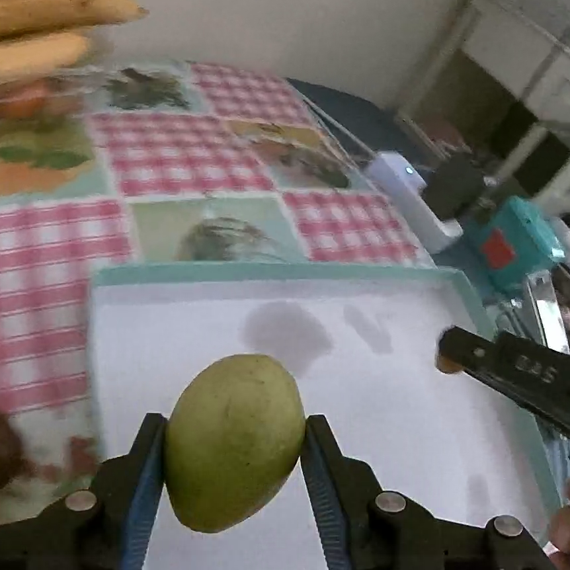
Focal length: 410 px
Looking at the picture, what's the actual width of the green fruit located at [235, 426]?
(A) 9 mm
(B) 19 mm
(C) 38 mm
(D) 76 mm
C
